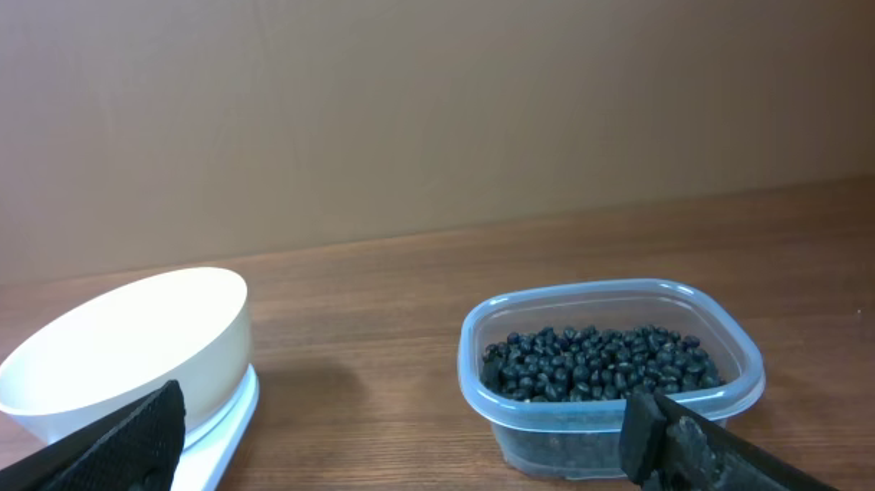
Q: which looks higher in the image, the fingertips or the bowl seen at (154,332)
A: The bowl seen at (154,332)
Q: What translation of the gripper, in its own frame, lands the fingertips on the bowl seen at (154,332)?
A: 8.9 in to the left; 6.6 in down; 10.4 in forward
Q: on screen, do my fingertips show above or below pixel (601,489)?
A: Above
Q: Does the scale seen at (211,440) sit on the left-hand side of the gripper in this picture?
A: Yes
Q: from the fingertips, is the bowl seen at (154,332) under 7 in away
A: No
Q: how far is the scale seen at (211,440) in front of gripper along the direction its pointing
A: Approximately 6.5 in
